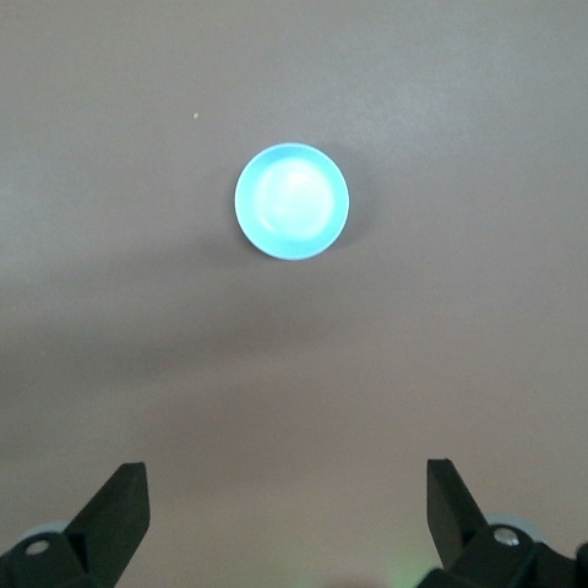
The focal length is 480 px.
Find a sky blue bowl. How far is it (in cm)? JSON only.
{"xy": [293, 192], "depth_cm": 52.9}
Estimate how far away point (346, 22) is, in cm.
49.1
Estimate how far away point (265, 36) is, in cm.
49.3
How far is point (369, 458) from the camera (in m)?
0.626
